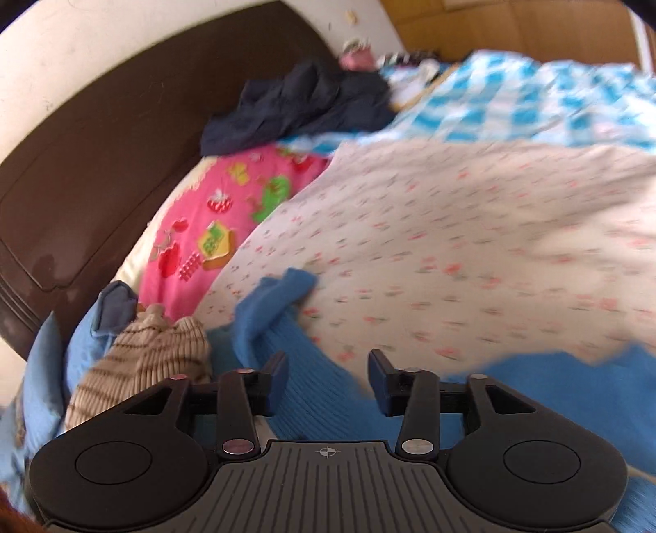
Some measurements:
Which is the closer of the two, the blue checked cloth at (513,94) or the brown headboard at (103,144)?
the blue checked cloth
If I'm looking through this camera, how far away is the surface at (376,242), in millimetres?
368 millimetres
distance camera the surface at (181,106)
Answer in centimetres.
71.8 centimetres
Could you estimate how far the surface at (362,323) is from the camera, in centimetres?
28.9 centimetres
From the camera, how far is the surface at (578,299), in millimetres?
199 millimetres
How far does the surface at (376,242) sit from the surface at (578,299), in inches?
9.4 inches
